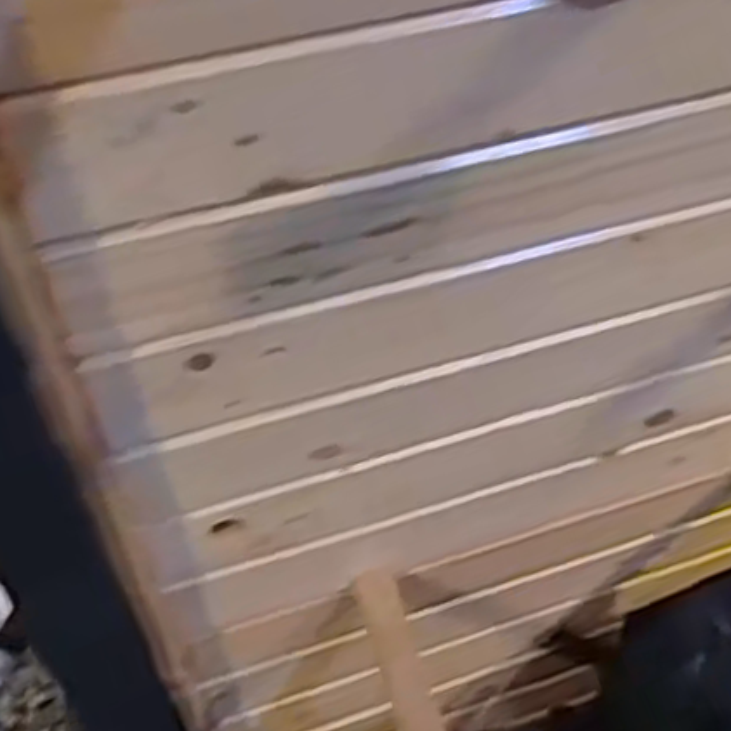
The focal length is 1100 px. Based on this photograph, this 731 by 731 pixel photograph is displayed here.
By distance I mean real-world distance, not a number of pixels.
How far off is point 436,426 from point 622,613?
35.6cm

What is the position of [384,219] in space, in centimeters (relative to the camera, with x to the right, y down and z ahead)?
(0.9, -6.5, 48.6)

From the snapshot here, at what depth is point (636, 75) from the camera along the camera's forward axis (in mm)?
466

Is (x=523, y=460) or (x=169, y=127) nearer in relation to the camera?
(x=169, y=127)

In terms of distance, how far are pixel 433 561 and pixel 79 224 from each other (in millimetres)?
404

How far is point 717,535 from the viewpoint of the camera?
0.845m

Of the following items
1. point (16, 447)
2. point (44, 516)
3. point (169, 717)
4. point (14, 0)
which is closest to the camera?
point (14, 0)

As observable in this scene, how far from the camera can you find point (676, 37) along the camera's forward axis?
456 mm

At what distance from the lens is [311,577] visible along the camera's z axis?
0.735 metres

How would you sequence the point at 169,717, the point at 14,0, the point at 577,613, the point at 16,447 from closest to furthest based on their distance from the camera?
1. the point at 14,0
2. the point at 16,447
3. the point at 169,717
4. the point at 577,613

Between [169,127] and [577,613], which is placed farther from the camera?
[577,613]

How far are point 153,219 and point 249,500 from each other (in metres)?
0.229

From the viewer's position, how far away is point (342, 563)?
735mm

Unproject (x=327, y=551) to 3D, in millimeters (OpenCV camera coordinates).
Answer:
(-23, 115, 715)

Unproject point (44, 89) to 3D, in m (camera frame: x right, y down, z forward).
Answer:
(-0.113, -0.098, 0.386)

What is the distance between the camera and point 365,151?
45.0 centimetres

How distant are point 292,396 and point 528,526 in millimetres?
284

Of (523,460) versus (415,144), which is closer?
(415,144)

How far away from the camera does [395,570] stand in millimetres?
747

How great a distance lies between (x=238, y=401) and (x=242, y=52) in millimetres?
203

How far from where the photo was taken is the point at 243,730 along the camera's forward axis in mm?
866

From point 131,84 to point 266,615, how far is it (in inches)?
17.14

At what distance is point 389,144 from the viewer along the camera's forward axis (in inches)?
17.75
